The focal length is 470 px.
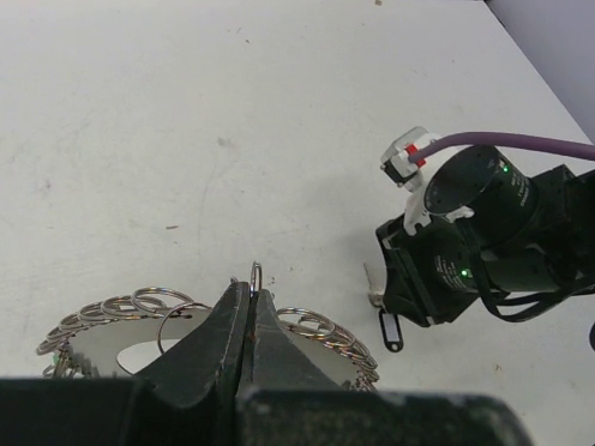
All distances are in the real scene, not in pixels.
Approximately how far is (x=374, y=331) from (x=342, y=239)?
107mm

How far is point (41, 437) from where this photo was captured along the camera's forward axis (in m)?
0.030

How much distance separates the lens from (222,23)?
0.637 meters

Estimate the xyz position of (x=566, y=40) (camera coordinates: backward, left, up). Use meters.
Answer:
(-0.869, -0.472, 0.321)

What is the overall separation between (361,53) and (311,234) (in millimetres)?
336

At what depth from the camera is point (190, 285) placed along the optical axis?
1.436 feet

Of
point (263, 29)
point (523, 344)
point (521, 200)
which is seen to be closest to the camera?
point (521, 200)

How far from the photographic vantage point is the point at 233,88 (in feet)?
1.917

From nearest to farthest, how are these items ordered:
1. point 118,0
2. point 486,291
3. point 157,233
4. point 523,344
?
point 486,291
point 157,233
point 523,344
point 118,0

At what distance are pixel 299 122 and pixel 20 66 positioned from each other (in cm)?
31.9

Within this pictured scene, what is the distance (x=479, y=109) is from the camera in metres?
0.744

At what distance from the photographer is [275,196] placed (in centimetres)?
52.5

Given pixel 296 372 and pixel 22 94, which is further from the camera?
pixel 22 94

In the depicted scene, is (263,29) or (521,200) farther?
(263,29)

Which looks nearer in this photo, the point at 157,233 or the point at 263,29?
the point at 157,233

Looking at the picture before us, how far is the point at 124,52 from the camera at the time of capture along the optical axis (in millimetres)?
551

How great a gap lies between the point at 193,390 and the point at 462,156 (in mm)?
289

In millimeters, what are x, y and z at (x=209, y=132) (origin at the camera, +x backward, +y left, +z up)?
(-538, 101, 103)

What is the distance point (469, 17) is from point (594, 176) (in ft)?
2.208

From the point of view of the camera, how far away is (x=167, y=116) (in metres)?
0.527

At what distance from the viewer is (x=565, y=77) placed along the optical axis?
88.0 cm

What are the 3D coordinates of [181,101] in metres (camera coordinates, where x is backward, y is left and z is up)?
(-0.546, 0.135, 0.141)

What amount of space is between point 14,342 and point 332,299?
292 millimetres
